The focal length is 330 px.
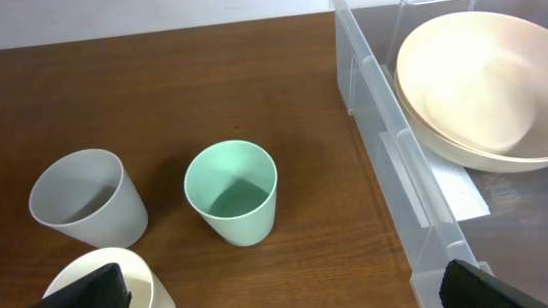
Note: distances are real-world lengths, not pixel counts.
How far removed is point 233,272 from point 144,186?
150mm

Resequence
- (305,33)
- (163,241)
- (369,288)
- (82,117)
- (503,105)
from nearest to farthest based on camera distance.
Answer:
(369,288)
(163,241)
(503,105)
(82,117)
(305,33)

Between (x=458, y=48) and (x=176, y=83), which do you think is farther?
(x=176, y=83)

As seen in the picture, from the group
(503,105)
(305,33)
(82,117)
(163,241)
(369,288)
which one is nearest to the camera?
(369,288)

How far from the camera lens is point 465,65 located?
401mm

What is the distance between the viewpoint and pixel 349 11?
1.032 feet

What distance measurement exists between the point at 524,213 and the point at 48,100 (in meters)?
0.612

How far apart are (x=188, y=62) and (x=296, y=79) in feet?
0.562

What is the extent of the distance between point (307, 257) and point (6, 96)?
0.502 meters

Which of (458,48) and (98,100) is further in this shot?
(98,100)

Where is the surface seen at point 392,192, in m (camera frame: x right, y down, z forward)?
(0.116, 0.038, 0.319)

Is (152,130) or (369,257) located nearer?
(369,257)

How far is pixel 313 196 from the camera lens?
349 millimetres

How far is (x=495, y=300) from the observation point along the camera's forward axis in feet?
0.229

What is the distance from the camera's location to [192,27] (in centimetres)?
56.8

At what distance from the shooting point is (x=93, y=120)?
45.3 cm

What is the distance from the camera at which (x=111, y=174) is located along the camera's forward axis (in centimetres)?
32.2

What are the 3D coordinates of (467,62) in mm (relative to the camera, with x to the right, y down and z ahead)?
(239, -113, 399)

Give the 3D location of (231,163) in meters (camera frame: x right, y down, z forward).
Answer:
(-0.040, 0.009, 0.313)

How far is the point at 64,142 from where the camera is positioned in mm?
434

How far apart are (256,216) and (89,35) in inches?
19.37

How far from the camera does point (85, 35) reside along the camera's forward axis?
0.569m

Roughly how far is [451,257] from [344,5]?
0.250 meters
